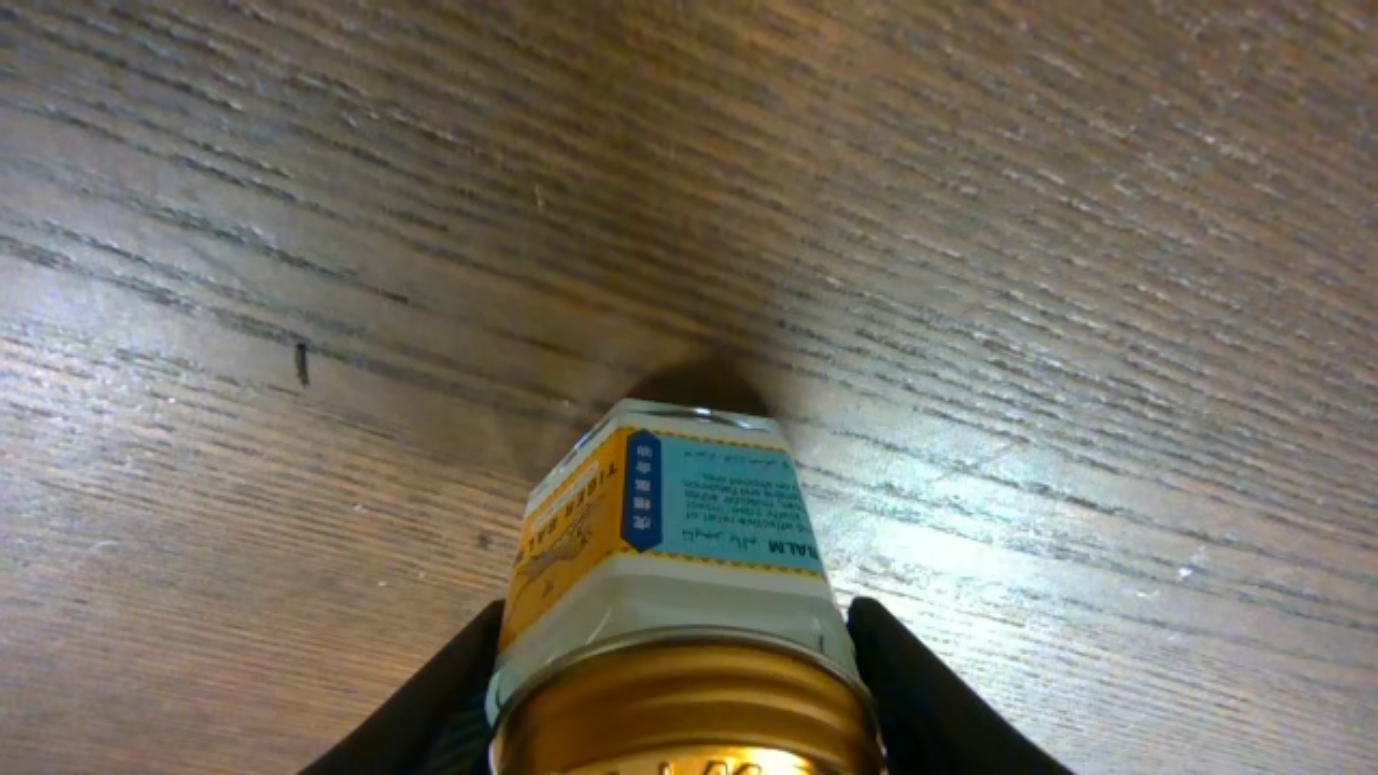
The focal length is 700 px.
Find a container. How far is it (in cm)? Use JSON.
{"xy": [677, 670], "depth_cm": 6.4}
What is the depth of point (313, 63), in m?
0.074
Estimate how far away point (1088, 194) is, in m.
0.085
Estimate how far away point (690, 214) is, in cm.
8.4
